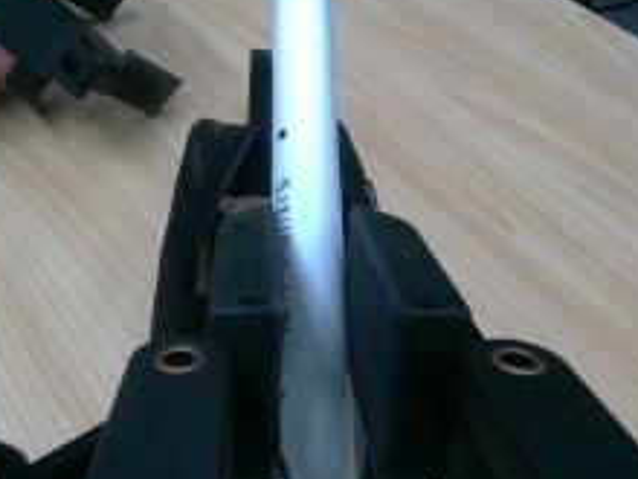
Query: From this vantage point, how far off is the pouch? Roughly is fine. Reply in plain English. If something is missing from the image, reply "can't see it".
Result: can't see it
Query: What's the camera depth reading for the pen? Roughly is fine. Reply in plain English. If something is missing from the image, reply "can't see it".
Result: Estimated at 11 cm.
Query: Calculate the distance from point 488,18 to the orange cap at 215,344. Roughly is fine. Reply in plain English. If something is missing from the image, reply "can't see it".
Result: can't see it
